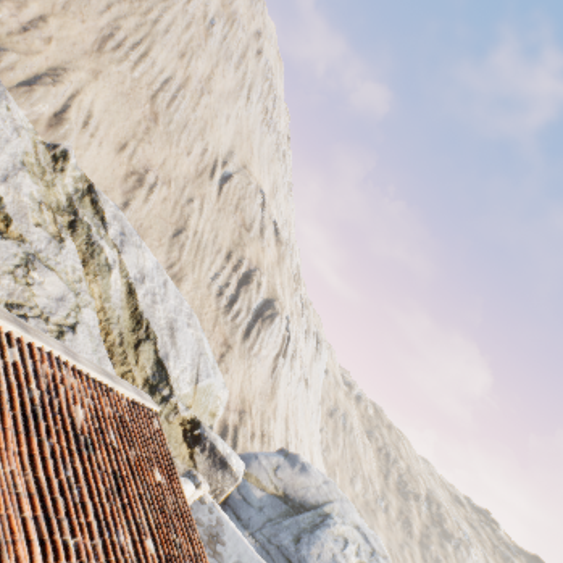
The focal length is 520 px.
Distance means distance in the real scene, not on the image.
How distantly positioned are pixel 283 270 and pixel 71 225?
41296 mm

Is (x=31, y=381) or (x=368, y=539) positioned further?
(x=368, y=539)

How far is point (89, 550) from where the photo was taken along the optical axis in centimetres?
505

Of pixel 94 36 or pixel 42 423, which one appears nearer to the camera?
pixel 42 423

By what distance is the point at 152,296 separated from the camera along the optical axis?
17.0m

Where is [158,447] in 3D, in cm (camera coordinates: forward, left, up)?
(860, 214, -289)

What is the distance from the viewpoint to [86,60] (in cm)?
3974

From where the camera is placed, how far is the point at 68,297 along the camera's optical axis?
13476 mm

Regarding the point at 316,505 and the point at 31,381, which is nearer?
the point at 31,381

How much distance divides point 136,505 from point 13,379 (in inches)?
101

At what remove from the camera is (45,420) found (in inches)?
219

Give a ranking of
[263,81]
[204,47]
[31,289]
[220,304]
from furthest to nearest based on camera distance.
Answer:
[263,81] → [204,47] → [220,304] → [31,289]

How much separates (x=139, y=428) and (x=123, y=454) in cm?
108

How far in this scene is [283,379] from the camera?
45.5 meters

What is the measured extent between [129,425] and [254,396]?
108ft

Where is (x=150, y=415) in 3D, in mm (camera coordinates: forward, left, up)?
(8947, 2356, -2419)

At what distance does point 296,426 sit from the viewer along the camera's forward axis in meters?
47.0

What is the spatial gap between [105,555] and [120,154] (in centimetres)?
3745

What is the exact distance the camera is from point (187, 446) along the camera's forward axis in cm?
1585

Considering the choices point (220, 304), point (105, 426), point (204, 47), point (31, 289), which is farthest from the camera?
point (204, 47)

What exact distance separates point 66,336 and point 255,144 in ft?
189

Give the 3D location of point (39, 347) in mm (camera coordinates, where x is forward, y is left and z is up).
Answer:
(6239, 3017, -841)

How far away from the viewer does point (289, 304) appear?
54.7 metres
